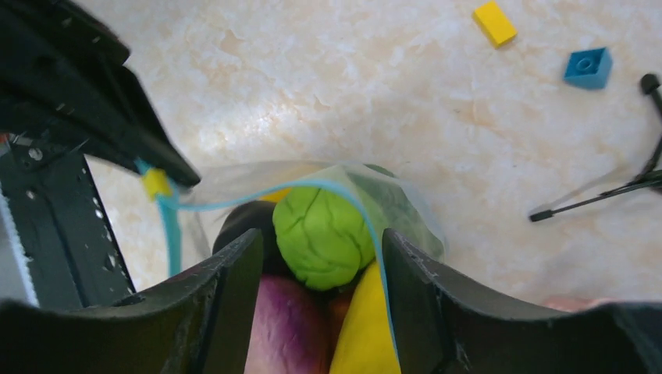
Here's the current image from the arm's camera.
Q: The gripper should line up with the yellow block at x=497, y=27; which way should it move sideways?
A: right
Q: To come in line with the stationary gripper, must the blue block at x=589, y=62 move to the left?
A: yes
